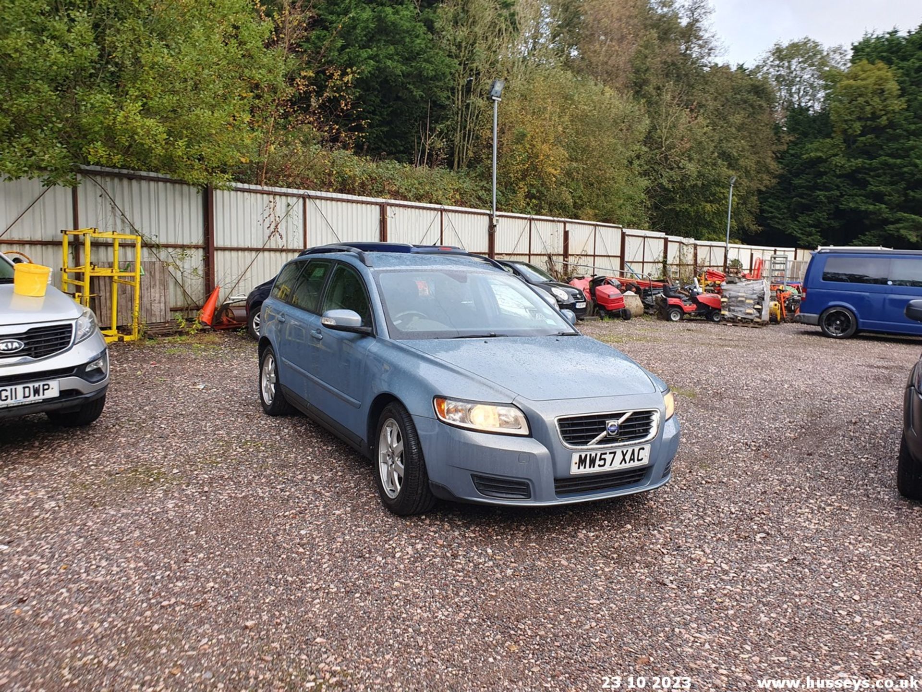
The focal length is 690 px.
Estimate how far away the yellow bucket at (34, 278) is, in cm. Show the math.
Opposite edges: (13, 279), (50, 279)
Physical span ≈ 29.7 cm
Span in the image = 50 − 13 = 37 px
Distance = focal length × physical span / span in the image = 690 × 29.7 / 37 = 553.9 cm
